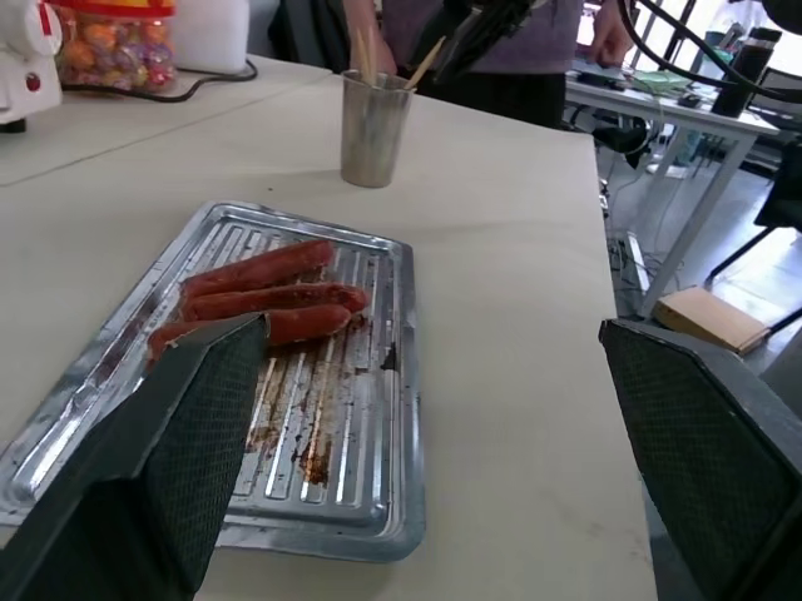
The cup seen at (374, 109) is roughly 50 mm across.
Looking through the camera, the wooden skewer seen at (427, 61) is about 363 mm away.
The camera sees the sausage seen at (223, 306) at a depth of 231 mm.
The longest measurement of the cup seen at (374, 109) is around 95 mm.
From the lens, the cup seen at (374, 109) is about 393 mm away.
